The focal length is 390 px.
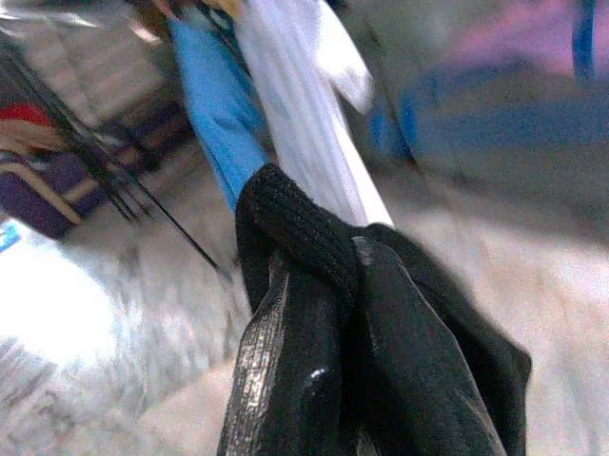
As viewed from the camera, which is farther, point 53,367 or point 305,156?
point 53,367

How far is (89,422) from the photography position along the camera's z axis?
3.409 feet

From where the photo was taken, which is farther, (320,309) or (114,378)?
(114,378)

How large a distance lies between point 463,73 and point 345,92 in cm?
28.8

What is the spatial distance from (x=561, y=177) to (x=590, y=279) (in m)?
0.24

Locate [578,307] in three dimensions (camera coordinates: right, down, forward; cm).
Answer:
(57.5, 17.3, 82.9)

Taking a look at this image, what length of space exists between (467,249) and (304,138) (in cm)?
51.4

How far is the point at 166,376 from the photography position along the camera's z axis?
1056 millimetres

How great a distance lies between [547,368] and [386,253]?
87.6 cm

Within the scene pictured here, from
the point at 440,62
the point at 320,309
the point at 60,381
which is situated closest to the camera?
the point at 320,309

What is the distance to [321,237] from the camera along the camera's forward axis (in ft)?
0.23

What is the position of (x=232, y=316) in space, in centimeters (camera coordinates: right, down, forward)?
(-22.2, 26.2, 112.8)

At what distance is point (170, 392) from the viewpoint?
1011mm

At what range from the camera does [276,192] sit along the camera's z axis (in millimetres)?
73

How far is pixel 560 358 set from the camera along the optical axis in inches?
30.41

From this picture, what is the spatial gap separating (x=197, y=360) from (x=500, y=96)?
1001 mm

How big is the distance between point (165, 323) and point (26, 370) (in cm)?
54.1

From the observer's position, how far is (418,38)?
887 millimetres

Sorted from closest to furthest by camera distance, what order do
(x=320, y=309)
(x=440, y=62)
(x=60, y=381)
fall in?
1. (x=320, y=309)
2. (x=440, y=62)
3. (x=60, y=381)

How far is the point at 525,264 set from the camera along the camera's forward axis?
92.7 cm

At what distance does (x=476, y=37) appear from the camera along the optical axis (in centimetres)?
88.6

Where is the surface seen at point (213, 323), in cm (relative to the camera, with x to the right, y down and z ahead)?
(-28.0, 28.4, 113.6)

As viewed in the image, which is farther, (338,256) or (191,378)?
(191,378)
